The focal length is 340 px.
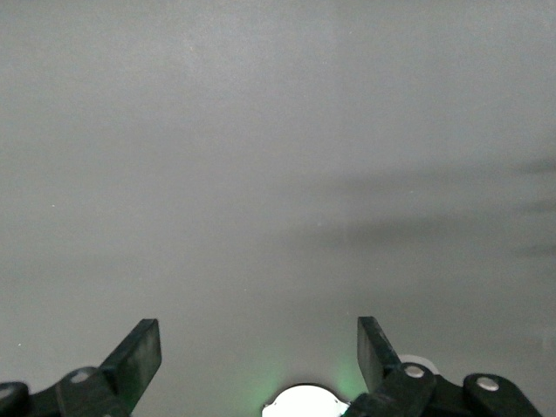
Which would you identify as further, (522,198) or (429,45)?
(522,198)

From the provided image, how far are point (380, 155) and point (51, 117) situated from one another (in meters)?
0.52

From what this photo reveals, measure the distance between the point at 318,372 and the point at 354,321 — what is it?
139mm

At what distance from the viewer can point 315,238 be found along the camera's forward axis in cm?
57.2

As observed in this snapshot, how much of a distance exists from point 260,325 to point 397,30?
537 mm

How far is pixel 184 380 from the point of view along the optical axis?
2.256 ft

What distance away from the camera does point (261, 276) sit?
60.1cm

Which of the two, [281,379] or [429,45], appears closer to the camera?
[429,45]

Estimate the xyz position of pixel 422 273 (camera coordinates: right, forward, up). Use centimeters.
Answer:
(25.0, 58.1, -11.3)

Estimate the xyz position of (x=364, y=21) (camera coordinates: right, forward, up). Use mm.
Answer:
(120, 467, 260)

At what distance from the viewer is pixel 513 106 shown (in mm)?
490

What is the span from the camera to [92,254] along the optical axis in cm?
60.7

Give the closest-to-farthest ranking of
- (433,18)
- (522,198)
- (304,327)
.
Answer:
(433,18) < (522,198) < (304,327)

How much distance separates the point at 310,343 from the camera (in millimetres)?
640

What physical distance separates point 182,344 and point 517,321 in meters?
0.62

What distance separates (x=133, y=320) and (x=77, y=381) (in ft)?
2.00

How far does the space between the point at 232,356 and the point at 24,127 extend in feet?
1.77

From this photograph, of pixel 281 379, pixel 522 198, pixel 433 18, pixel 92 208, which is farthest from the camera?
pixel 281 379

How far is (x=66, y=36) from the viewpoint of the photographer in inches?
19.53

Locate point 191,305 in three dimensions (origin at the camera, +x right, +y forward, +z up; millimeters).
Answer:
(-161, 630, -182)

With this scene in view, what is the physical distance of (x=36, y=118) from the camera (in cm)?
53.7

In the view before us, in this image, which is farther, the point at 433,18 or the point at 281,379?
the point at 281,379

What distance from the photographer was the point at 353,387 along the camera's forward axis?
668mm
